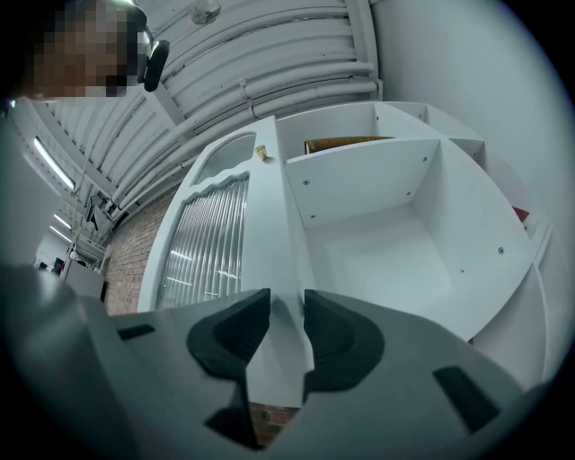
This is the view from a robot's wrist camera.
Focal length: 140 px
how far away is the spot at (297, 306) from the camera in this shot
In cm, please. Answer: 10.4
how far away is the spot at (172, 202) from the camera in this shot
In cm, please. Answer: 26.0
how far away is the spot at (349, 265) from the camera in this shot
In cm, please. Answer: 33.8
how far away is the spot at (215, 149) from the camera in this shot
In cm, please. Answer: 35.6
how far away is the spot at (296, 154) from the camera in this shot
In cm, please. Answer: 51.2
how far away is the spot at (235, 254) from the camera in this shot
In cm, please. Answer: 15.2
